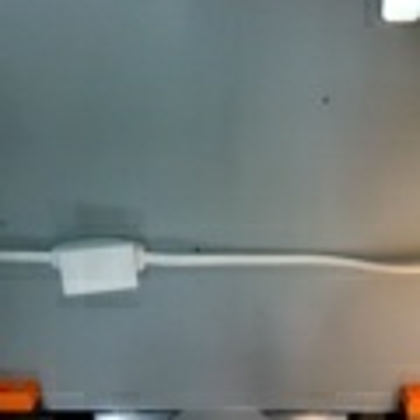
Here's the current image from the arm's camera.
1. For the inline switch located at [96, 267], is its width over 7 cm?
No
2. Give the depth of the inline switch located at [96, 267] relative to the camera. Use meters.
Roughly 0.323 m
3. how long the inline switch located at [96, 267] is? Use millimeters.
Roughly 50 mm
